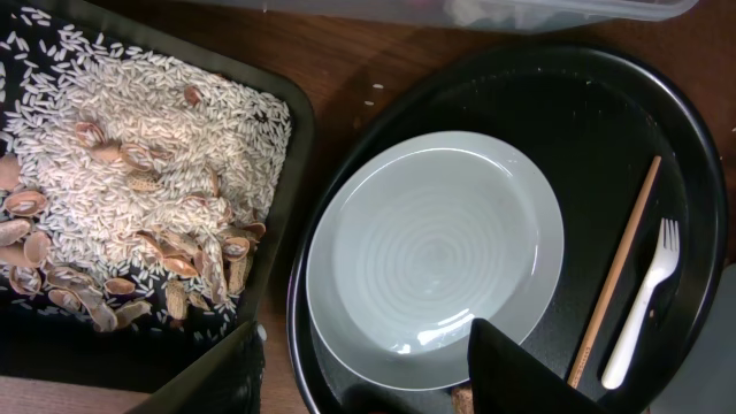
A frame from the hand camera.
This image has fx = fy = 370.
depth order the spot at [680, 61] vs the spot at [217, 83] - farther - the spot at [680, 61]
depth order the spot at [232, 152] vs the spot at [630, 189] - farther - the spot at [630, 189]
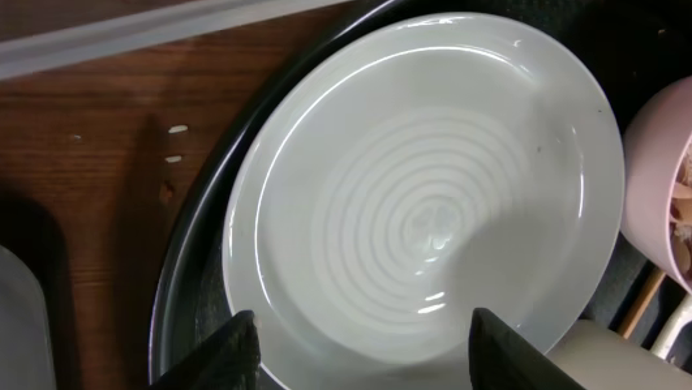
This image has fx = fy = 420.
depth order the spot at [124, 258] vs the spot at [541, 348] - farther - the spot at [541, 348]
depth order the spot at [577, 165] vs the spot at [206, 73] - farther - the spot at [577, 165]
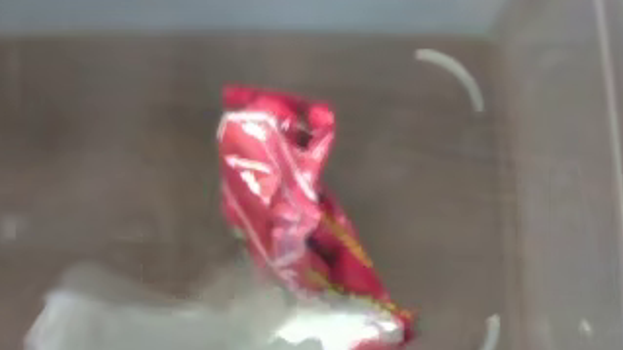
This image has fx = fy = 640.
depth order the spot at [350, 325] vs the spot at [227, 249] - farther - the spot at [227, 249]
depth order the spot at [282, 194] vs the spot at [112, 43] - farther - the spot at [112, 43]
